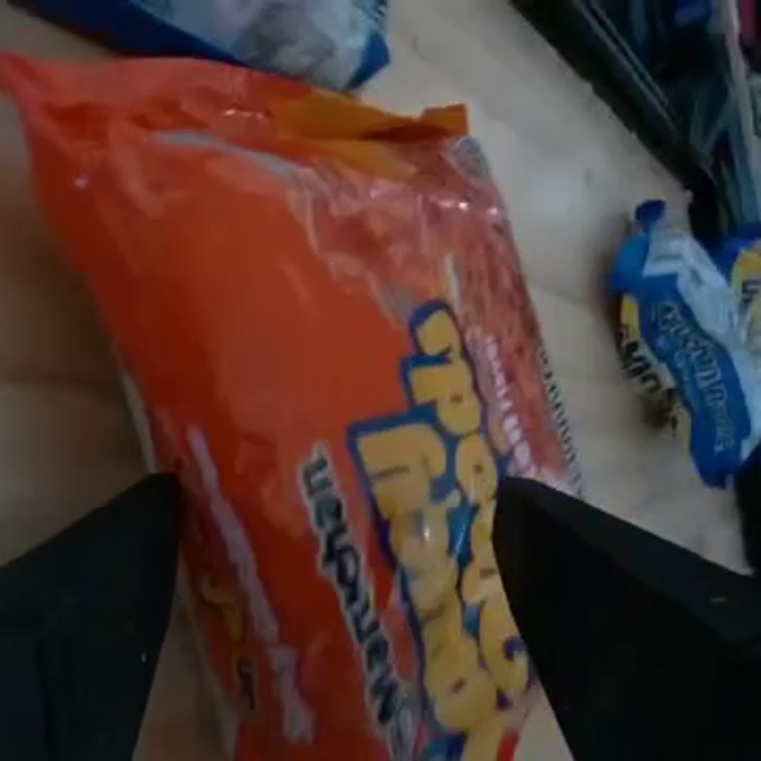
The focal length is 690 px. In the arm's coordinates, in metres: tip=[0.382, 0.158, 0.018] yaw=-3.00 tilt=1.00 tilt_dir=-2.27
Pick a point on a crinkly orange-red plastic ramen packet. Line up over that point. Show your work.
Crinkly orange-red plastic ramen packet: at (280, 220)
Going straight down, the gripper lands at: (344, 505)
Error right in the image ≈ -0.024 m
Error up in the image ≈ 0.038 m
Image right, in the arm's axes = (cos(yaw), sin(yaw)) = (cos(-3.00), sin(-3.00)) = (-0.990, -0.141)
Image up, in the arm's axes = (-sin(yaw), cos(yaw)) = (0.141, -0.990)
Move = error right · image right + error up · image up = -0.024 · (-0.990, -0.141) + 0.038 · (0.141, -0.990) = (0.029, -0.034) m
Goal = tip + move = (0.382, 0.158) + (0.029, -0.034) = (0.411, 0.124) m
Distance to move = √(0.029² + (-0.034)²) = 0.045 m
Lined up to begin with (within 0.02 m)? 0.045 ≥ 0.02, so no
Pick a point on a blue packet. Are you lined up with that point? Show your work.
Blue packet: at (311, 41)
Going straight down, the gripper lands at: (344, 505)
Error right in the image ≈ 0.000 m
Error up in the image ≈ 0.090 m
Image right, in the arm's axes = (cos(yaw), sin(yaw)) = (cos(-3.00), sin(-3.00)) = (-0.990, -0.141)
Image up, in the arm's axes = (-sin(yaw), cos(yaw)) = (0.141, -0.990)
Move = error right · image right + error up · image up = 0.000 · (-0.990, -0.141) + 0.090 · (0.141, -0.990) = (0.013, -0.089) m
Goal = tip + move = (0.382, 0.158) + (0.013, -0.089) = (0.395, 0.069) m
Distance to move = √(0.013² + (-0.089)²) = 0.090 m
Lined up (within 0.02 m)? 0.090 ≥ 0.02, so no
